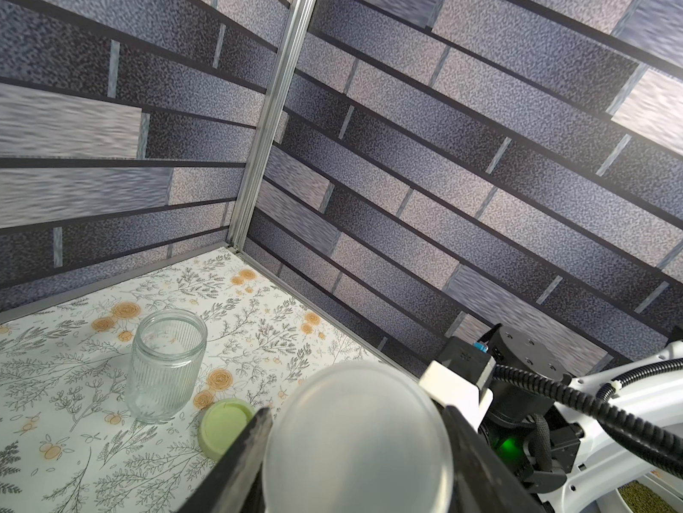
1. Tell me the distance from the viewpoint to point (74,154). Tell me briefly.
Point (74,154) appears at a camera distance of 43.9 centimeters.
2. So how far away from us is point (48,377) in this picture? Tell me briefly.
Point (48,377) has a depth from the camera of 39.4 centimeters.
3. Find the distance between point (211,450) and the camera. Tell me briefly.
Point (211,450) appears at a camera distance of 39.2 centimeters.
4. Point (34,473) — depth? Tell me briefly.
Looking through the camera, point (34,473) is about 32.1 centimeters away.
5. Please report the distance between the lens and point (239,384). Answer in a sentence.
The distance from the camera to point (239,384) comes out to 49.7 centimeters.
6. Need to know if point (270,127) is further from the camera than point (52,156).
yes
